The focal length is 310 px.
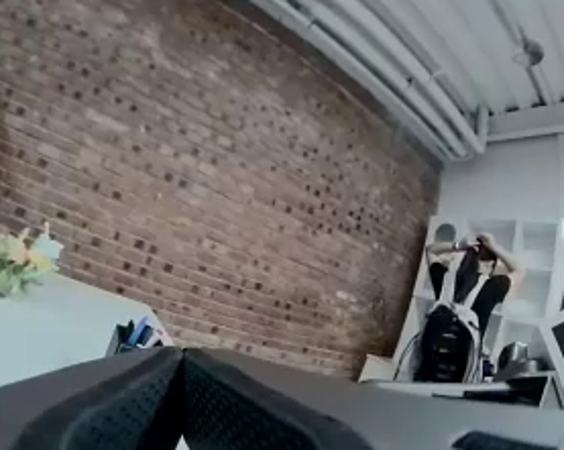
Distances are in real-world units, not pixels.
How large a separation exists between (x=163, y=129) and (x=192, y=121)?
0.162 m

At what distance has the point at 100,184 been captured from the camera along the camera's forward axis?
118.0 cm

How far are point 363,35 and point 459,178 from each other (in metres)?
1.785

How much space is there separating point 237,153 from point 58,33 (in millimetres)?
1096

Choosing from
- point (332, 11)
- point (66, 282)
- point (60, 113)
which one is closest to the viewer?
point (66, 282)

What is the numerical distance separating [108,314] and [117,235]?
1.670ft

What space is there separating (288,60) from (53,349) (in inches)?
76.21

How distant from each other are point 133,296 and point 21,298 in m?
0.727

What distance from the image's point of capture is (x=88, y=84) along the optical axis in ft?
3.616

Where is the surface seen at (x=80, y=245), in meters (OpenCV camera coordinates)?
(-0.861, 0.106, 1.140)

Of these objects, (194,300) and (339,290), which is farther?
(339,290)

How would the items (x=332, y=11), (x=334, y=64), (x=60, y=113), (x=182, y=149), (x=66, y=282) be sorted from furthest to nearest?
1. (x=334, y=64)
2. (x=332, y=11)
3. (x=182, y=149)
4. (x=60, y=113)
5. (x=66, y=282)

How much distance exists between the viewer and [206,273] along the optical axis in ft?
5.068

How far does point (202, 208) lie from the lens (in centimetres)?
150.7

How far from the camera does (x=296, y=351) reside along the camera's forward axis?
1970 mm

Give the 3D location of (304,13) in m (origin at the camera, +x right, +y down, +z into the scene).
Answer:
(0.210, -1.270, 1.687)

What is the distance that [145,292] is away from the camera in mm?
1345

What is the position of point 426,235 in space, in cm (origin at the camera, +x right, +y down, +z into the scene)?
(133.6, 10.3, 291.9)

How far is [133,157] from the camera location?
1.267 metres

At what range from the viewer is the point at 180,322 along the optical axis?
1466mm

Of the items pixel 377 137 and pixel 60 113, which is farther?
pixel 377 137

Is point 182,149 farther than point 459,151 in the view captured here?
No

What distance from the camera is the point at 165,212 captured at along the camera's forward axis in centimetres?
138.6
